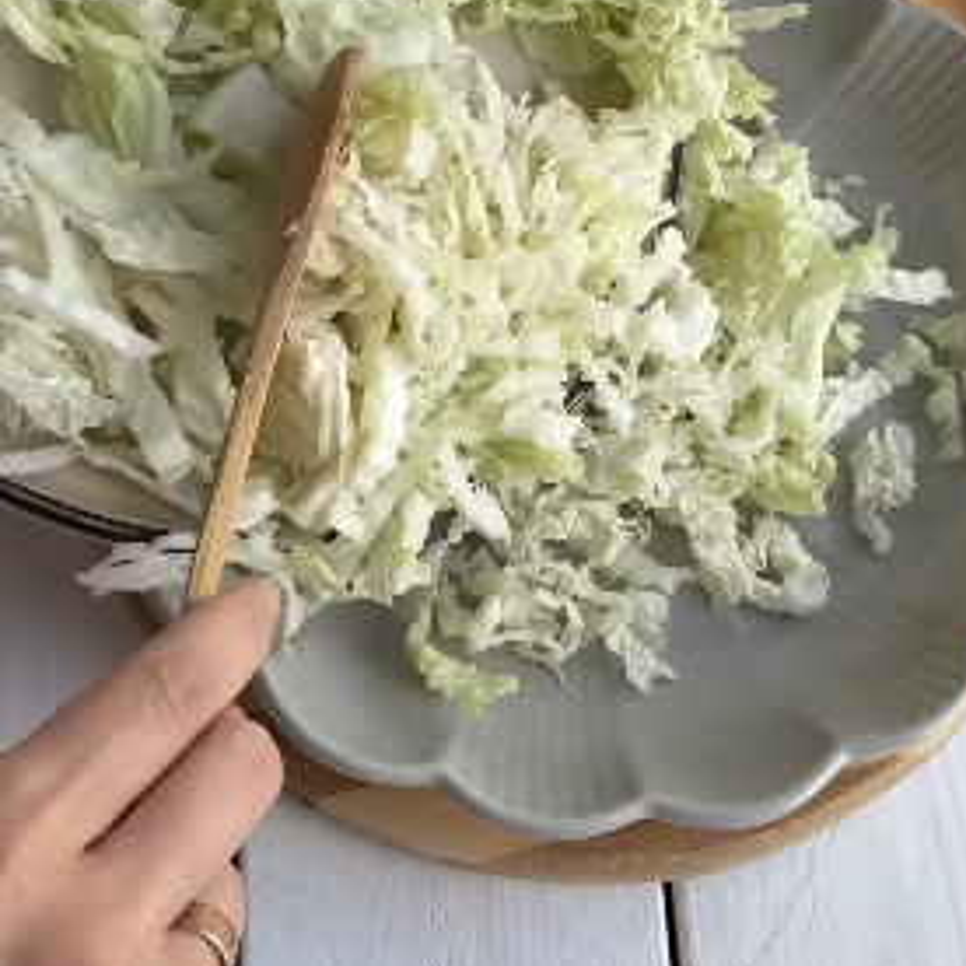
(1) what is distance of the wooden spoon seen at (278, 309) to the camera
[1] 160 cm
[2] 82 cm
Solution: 2
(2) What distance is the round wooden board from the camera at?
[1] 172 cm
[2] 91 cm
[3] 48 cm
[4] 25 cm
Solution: 2
